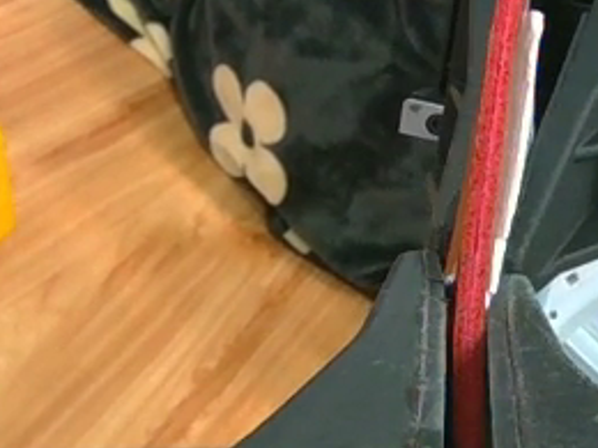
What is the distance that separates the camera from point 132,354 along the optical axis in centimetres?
67.8

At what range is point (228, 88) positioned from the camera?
793mm

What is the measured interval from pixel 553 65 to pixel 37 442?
473 millimetres

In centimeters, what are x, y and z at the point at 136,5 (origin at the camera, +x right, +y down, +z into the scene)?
(-13.3, -18.6, 86.5)

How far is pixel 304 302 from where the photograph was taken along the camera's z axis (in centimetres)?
79.6

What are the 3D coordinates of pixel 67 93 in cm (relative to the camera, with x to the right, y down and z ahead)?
(-16.9, -10.0, 78.3)

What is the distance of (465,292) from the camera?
0.122m

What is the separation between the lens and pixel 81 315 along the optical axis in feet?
2.210

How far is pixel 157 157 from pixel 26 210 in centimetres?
12.7

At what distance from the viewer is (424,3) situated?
673 mm

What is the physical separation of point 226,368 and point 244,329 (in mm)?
39

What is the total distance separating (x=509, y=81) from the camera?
134mm

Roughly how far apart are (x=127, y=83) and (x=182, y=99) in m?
0.045

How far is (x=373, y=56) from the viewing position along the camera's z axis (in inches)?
27.82

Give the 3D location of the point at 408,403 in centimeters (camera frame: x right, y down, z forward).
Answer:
(1.0, 1.6, 9.0)

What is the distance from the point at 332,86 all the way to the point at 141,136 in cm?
16.4

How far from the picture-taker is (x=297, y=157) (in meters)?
0.768

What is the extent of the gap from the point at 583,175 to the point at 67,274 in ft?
1.725
